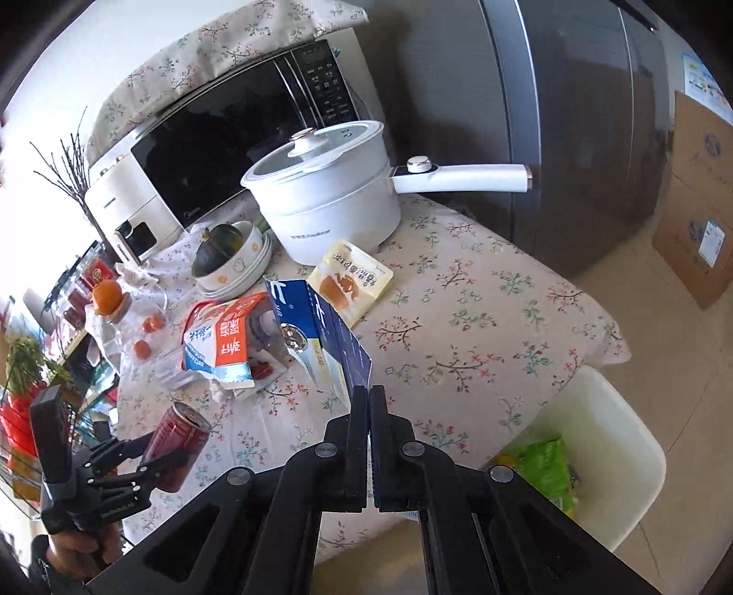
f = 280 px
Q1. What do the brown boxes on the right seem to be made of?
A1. Brown cardboard

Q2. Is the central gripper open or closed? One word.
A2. Closed

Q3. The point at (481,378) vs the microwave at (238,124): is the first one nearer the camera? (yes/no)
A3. yes

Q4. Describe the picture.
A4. A black gripper holds a blue package over a table with a floral cloth, where a white pot, a microwave, food packets and bowls sit, while another gripper at the left holds a dark red can.

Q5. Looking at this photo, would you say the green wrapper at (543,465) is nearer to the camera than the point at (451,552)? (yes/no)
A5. no

